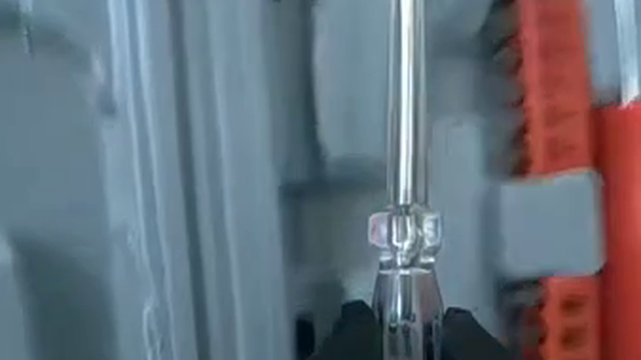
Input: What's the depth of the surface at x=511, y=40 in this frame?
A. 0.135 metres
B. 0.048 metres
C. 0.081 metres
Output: A
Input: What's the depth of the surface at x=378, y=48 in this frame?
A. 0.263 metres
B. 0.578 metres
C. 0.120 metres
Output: C
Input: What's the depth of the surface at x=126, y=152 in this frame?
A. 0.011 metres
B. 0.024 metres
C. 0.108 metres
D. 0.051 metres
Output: C
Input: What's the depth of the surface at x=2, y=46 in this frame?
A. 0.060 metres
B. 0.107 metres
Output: B
